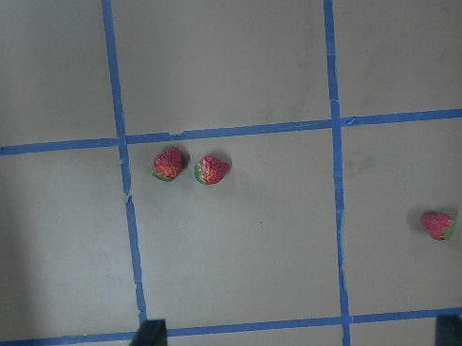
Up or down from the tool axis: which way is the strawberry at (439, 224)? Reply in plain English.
In the gripper frame, pointing straight at the strawberry at (439, 224) requires the gripper to move down.
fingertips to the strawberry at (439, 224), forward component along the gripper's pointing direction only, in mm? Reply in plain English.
Along the tool axis, the strawberry at (439, 224) sits beyond the tool tip by 328 mm.
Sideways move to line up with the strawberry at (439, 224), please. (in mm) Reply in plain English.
Measured sideways from the fingers, the position of the strawberry at (439, 224) is 178 mm right.
